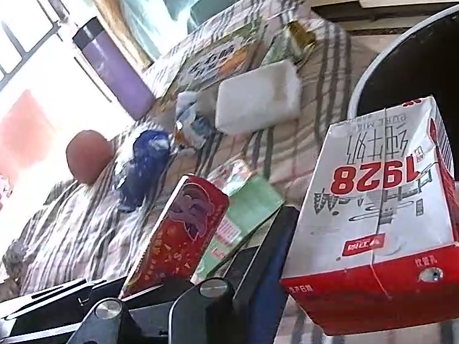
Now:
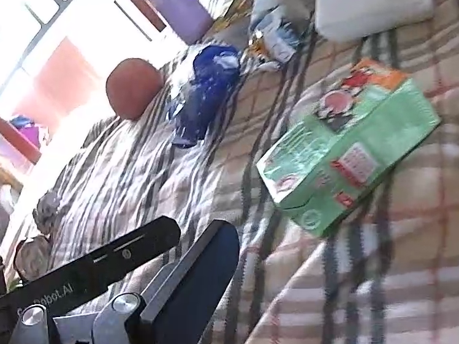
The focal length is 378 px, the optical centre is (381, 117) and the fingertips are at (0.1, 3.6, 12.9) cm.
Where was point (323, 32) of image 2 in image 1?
[222, 129]
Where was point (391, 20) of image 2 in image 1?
[268, 121]
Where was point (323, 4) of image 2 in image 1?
[221, 107]
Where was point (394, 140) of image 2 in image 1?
[250, 215]
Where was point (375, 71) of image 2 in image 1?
[241, 166]
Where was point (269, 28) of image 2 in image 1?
[187, 121]
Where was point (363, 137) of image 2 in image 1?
[228, 213]
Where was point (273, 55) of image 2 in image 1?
[190, 143]
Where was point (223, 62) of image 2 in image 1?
[156, 145]
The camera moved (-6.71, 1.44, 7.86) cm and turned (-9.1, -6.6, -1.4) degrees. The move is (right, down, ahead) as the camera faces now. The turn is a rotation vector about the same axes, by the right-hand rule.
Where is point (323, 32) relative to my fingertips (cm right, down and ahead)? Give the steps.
In image 1: (222, 129)
Lens distortion: too large to triangulate
Depth ≈ 25.5 cm
Right of the camera ≈ -4.0 cm
Down from the camera ≈ -5.9 cm
Offset = (right, down, depth) - fingertips = (-4.0, -5.9, 25.5) - (0.1, 3.6, 12.9) = (-4.1, -9.5, 12.6) cm
If I closed now, would that point be between the fingertips? no
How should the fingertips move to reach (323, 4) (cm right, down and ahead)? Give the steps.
In image 1: (221, 107)
Lens distortion: too large to triangulate
Depth ≈ 25.4 cm
Right of the camera ≈ -4.1 cm
Down from the camera ≈ -7.9 cm
Offset = (right, down, depth) - fingertips = (-4.1, -7.9, 25.4) - (0.1, 3.6, 12.9) = (-4.2, -11.5, 12.5) cm
If I closed now, would that point be between the fingertips? no
